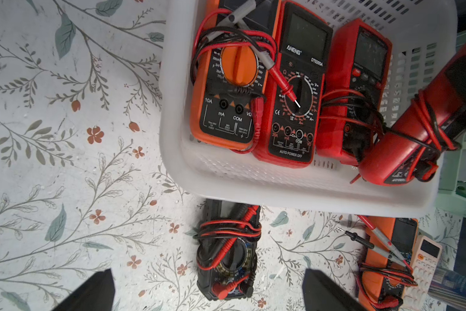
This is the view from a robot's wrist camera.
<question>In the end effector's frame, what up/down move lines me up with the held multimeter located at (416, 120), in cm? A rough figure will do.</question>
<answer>4 up</answer>
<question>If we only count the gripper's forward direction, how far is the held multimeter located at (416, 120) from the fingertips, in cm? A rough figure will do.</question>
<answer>13</answer>
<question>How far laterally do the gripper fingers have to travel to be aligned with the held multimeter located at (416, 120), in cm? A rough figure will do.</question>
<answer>20 to the right</answer>
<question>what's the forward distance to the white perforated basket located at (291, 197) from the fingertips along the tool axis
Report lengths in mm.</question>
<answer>80</answer>
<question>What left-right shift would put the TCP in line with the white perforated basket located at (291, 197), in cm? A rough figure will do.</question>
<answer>7 to the right</answer>
